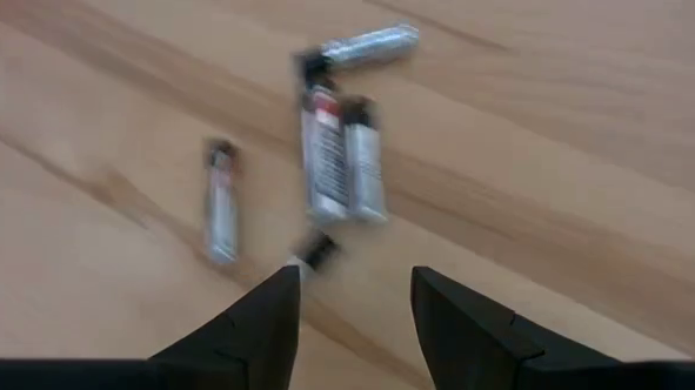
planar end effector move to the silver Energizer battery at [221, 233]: Left 4.9 centimetres; up 0.1 centimetres
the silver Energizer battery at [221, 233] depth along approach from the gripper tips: 3.3 centimetres
